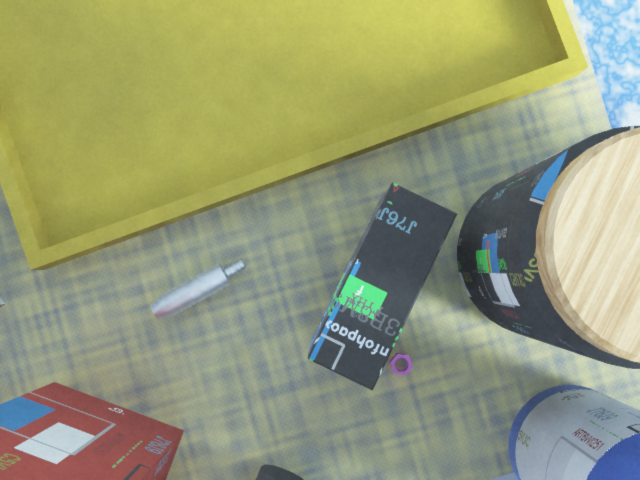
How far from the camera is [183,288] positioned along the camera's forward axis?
383mm

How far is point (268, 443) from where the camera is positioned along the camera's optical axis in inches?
15.38

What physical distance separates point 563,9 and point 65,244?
0.858ft

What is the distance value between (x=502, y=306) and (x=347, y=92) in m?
0.139

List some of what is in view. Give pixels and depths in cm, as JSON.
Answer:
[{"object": "nut", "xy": [401, 371], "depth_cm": 38.7}]

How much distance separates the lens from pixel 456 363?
0.391m

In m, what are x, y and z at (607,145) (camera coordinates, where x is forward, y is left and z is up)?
(0.241, -0.087, 0.029)

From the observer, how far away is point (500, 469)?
389 mm

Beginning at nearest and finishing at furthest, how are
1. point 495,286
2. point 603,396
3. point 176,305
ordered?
1. point 495,286
2. point 603,396
3. point 176,305

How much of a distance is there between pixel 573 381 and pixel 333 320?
145 mm

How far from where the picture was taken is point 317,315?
393 millimetres

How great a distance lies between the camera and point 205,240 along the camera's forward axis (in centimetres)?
39.5

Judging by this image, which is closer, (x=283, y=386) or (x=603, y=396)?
(x=603, y=396)

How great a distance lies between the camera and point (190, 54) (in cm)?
39.5

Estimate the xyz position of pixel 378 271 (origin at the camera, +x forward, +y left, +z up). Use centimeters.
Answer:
(31.7, -2.3, -1.3)

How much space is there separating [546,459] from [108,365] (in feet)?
0.690

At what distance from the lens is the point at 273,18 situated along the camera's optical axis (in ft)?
1.298
